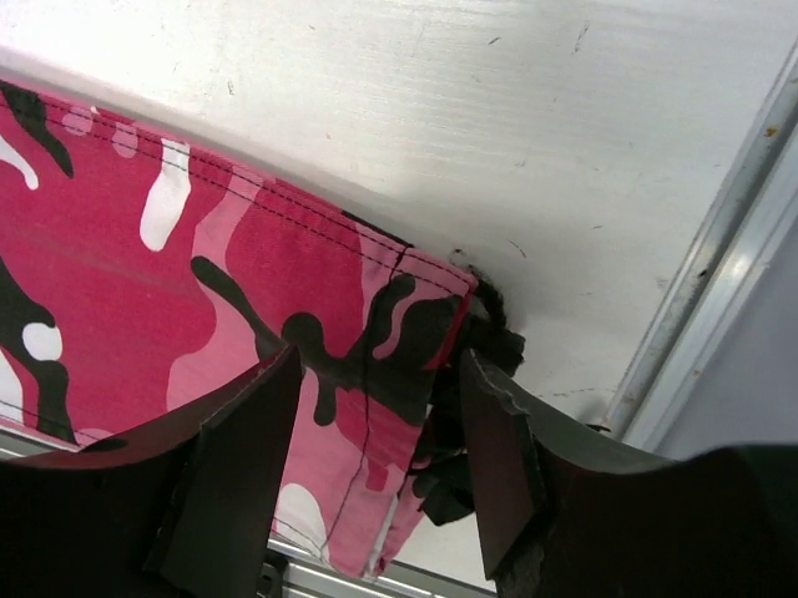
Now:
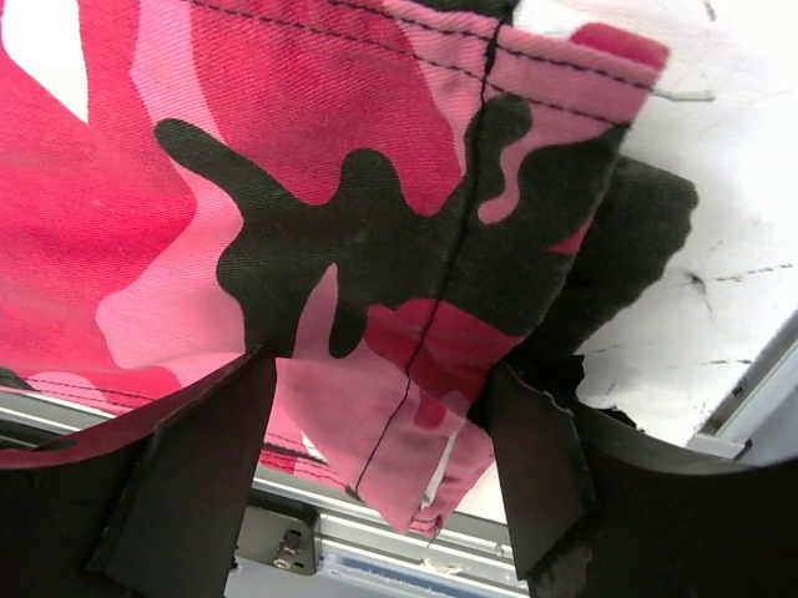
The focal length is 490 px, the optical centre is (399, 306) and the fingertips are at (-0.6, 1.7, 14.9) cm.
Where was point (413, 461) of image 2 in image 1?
[368, 514]
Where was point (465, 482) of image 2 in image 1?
[403, 533]
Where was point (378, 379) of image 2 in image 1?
[343, 452]
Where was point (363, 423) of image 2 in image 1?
[334, 485]
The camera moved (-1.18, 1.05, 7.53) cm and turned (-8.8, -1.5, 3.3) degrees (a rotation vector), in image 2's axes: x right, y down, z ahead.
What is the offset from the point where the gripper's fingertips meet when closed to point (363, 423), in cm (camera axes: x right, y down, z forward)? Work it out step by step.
In image 1: (334, 485)
Lens distortion: small, but there's too little parallax to triangulate reliably
Depth ≈ 15.5 cm
Right of the camera = (x − centre x) × depth ÷ focal length = (363 − 399) × 15.5 ÷ 490 = -1.1 cm
Down from the camera = (y − centre y) × depth ÷ focal length = (423 − 306) × 15.5 ÷ 490 = 3.7 cm
From the fingertips = (right, down, depth) − fingertips = (-1.1, 3.7, 15.5) − (-0.6, 1.7, 14.9) = (-0.5, 2.0, 0.6) cm
If I closed now, would that point be between the fingertips? maybe
